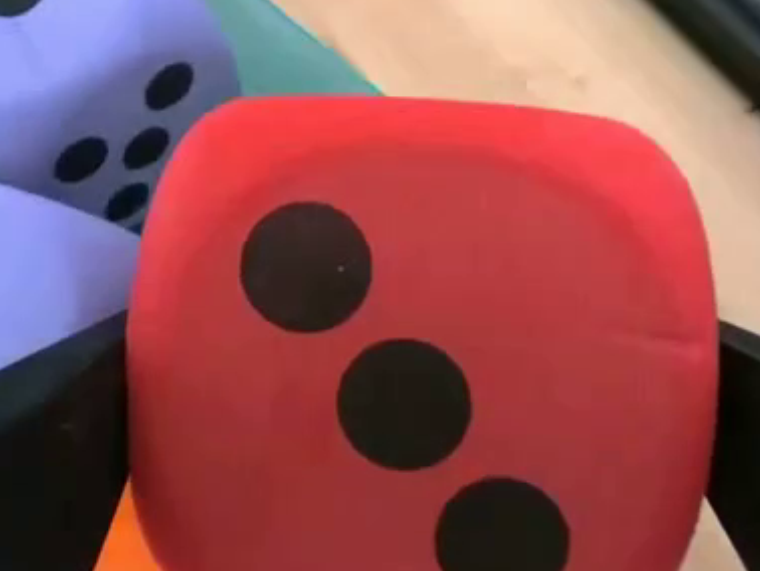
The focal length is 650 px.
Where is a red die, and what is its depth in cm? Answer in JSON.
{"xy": [423, 338], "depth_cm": 8.0}
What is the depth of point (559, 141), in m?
0.082
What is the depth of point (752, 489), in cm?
8.2
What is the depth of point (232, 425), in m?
0.081
